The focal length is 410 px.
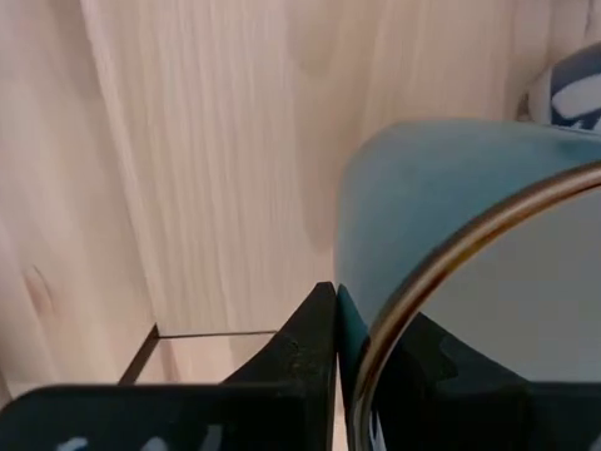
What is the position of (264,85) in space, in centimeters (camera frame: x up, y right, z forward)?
(7.2, -1.8, 21.0)

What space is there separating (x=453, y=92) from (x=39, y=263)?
12.06 inches

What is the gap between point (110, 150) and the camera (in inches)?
10.55

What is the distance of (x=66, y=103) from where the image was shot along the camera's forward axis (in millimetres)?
254

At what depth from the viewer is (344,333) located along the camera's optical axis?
8.8 cm

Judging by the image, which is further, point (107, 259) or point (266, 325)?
point (107, 259)

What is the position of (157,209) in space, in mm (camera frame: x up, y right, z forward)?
(9, -82, 236)

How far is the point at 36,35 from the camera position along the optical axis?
9.32 inches

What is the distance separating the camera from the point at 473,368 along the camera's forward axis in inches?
2.40

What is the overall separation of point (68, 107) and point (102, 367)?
0.211 metres

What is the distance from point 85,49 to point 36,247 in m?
0.147

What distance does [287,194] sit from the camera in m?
0.233

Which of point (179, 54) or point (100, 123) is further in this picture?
point (100, 123)

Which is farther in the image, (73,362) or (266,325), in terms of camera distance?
(73,362)

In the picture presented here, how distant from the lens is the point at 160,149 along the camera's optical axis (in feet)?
0.732

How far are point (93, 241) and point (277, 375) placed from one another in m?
0.277

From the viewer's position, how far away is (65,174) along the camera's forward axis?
0.275m

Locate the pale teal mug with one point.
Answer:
[518,226]
